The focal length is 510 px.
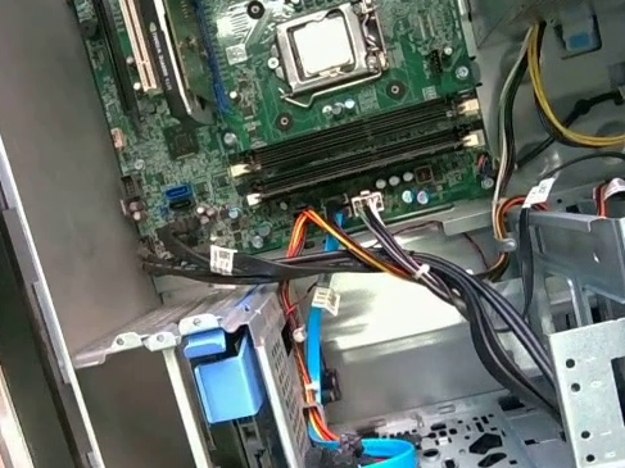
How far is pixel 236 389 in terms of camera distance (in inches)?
8.40

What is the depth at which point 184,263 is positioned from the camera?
0.989ft

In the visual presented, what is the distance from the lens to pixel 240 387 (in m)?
0.213

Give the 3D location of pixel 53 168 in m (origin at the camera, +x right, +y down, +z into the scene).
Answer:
(-0.144, -0.036, 0.280)

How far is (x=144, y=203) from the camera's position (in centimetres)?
35.1

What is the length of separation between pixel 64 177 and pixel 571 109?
31.8cm

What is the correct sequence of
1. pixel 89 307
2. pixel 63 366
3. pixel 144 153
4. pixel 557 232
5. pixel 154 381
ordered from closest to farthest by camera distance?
pixel 63 366 → pixel 557 232 → pixel 89 307 → pixel 154 381 → pixel 144 153

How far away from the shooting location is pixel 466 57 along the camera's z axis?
1.084 ft

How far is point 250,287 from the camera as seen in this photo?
327mm

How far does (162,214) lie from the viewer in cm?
35.0

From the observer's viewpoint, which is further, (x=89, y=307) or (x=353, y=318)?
(x=353, y=318)

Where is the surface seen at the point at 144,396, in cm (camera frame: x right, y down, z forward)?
(-10.4, 10.1, 30.8)

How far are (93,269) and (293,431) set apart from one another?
149mm

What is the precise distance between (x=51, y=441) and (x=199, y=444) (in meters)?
0.061

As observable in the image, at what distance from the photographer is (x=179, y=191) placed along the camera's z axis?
0.342 m

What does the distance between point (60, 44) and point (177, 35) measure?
0.100 m

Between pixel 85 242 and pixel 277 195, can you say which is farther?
pixel 277 195

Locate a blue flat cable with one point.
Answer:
(383, 462)
